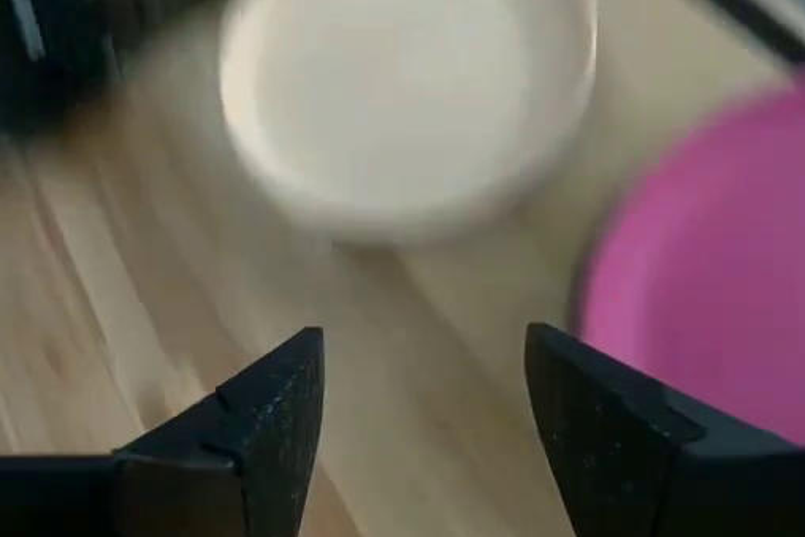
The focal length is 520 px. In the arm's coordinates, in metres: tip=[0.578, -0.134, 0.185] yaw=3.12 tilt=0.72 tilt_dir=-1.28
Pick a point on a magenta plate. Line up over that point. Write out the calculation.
Magenta plate: pixel (748, 258)
Spot straight below the gripper: (485, 395)
Error right in the image ≈ 0.107 m
Error up in the image ≈ 0.044 m
Image right, in the arm's axes = (cos(yaw), sin(yaw)) = (cos(3.12), sin(3.12)) = (-1.000, 0.022)
Image up, in the arm's axes = (-sin(yaw), cos(yaw)) = (-0.022, -1.000)
Move = error right × image right + error up × image up = 0.107 × (-1.000, 0.022) + 0.044 × (-0.022, -1.000) = (-0.108, -0.042) m
New position = tip + move = (0.578, -0.134) + (-0.108, -0.042) = (0.470, -0.176) m
Length of the move = √((-0.108)² + (-0.042)²) = 0.116 m
Already lined up (within 0.02 m)? 0.116 ≥ 0.02, so no
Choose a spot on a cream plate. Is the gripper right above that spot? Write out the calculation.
Cream plate: pixel (406, 91)
Spot straight below the gripper: (485, 395)
Error right in the image ≈ -0.027 m
Error up in the image ≈ 0.153 m
Image right, in the arm's axes = (cos(yaw), sin(yaw)) = (cos(3.12), sin(3.12)) = (-1.000, 0.022)
Image up, in the arm's axes = (-sin(yaw), cos(yaw)) = (-0.022, -1.000)
Move = error right × image right + error up × image up = -0.027 × (-1.000, 0.022) + 0.153 × (-0.022, -1.000) = (0.024, -0.154) m
New position = tip + move = (0.578, -0.134) + (0.024, -0.154) = (0.602, -0.288) m
Length of the move = √(0.024² + (-0.154)²) = 0.156 m
Lined up (within 0.02 m)? 0.156 ≥ 0.02, so no
